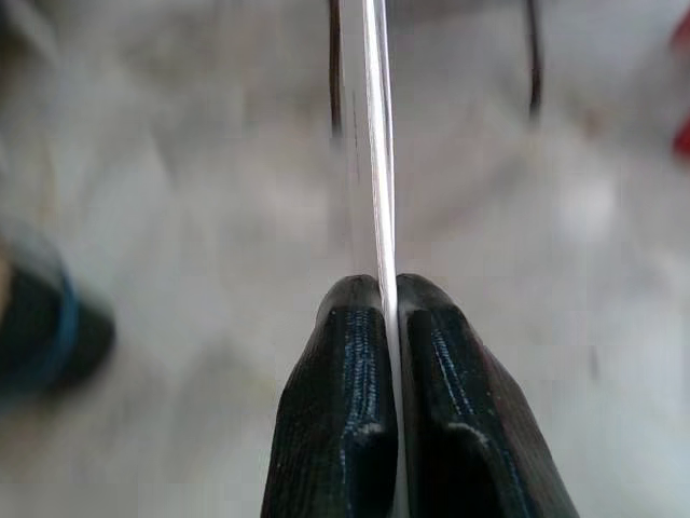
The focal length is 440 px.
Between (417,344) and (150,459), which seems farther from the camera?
(150,459)

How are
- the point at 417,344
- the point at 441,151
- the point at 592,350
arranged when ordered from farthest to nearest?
the point at 441,151 > the point at 592,350 > the point at 417,344

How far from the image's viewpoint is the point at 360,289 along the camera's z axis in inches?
3.17

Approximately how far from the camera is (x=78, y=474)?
0.834 metres

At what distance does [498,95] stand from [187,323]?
841mm

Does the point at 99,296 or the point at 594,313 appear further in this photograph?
the point at 99,296

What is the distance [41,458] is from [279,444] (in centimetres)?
106.5

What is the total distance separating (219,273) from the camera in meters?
0.924

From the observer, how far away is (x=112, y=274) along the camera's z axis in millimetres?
985

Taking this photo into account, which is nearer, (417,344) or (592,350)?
(417,344)

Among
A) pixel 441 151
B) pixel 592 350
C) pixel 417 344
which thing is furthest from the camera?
pixel 441 151

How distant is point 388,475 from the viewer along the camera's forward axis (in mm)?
61

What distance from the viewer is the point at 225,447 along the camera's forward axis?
2.639 ft

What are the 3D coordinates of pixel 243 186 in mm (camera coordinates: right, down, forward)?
(-245, -160, 1008)

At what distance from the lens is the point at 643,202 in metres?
0.845

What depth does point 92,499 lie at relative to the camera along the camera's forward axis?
2.673ft

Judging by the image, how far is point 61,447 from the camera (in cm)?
85.7

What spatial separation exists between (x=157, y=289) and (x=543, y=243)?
80.1 cm

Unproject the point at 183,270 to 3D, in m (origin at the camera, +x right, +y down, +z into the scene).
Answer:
(-0.360, 0.031, 0.948)

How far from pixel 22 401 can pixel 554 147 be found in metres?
1.228

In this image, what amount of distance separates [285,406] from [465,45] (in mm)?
1181

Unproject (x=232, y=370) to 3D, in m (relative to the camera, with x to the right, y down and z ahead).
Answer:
(-0.227, 0.221, 0.843)

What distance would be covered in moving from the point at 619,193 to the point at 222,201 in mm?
831
